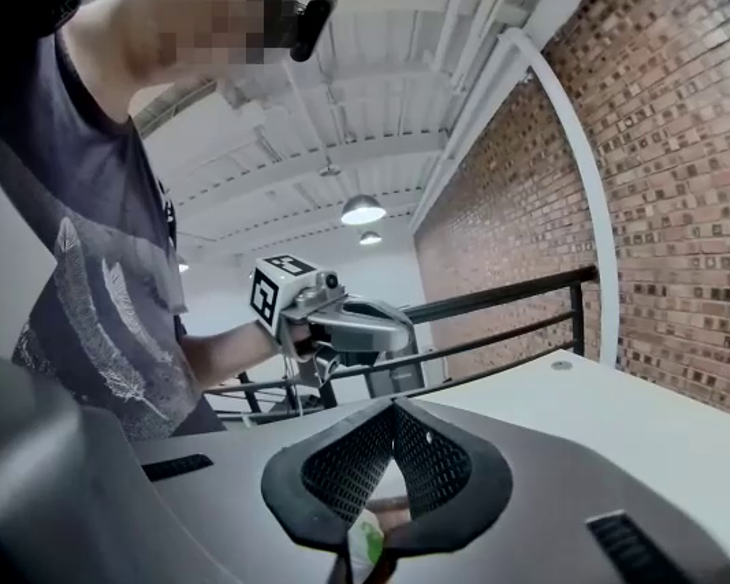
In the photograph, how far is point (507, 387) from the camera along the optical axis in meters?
0.423

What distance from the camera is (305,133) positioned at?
6.192ft

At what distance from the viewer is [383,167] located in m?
2.856

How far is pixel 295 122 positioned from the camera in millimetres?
1683

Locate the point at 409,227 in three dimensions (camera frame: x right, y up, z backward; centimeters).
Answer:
(100.4, 148.4, -456.5)

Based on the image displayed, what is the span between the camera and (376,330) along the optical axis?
167 mm

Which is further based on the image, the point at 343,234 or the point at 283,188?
the point at 343,234

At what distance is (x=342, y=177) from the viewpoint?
2.971m

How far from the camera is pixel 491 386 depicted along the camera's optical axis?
1.501ft

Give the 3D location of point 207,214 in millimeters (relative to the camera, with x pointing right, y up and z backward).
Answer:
(-2329, 1143, -2591)

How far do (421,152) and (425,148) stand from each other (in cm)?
7.6

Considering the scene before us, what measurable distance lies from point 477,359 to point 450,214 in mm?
2080

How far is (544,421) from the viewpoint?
0.879ft

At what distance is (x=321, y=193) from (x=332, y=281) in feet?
12.068

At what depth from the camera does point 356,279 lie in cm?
477.2

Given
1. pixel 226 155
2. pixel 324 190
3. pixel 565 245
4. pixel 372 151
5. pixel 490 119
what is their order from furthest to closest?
pixel 324 190 > pixel 372 151 > pixel 226 155 > pixel 490 119 > pixel 565 245

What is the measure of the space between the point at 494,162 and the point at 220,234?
4.912 metres

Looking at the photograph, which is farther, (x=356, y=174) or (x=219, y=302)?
(x=219, y=302)

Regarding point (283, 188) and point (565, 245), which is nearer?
point (565, 245)

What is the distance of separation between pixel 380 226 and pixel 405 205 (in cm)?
81.9

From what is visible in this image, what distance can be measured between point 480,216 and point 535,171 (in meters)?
0.886

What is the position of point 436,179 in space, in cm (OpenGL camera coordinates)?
(94.9, 153.6, -251.8)

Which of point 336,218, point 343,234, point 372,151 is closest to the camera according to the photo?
point 372,151
